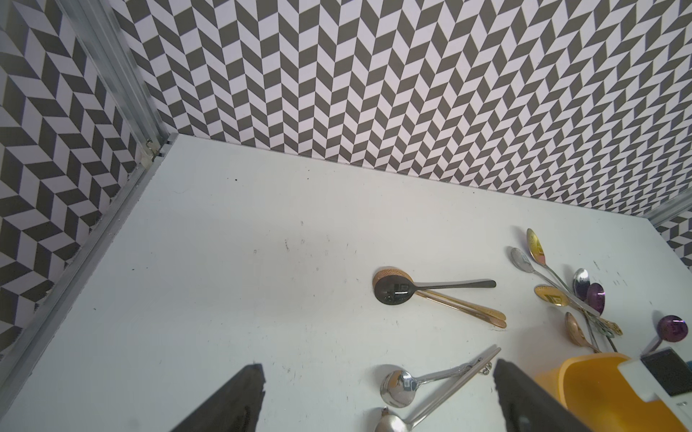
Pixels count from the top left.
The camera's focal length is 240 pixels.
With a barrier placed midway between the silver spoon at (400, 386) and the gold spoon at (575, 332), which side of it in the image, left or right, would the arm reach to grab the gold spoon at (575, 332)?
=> right
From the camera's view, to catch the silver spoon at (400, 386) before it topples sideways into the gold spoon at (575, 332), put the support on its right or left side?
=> right
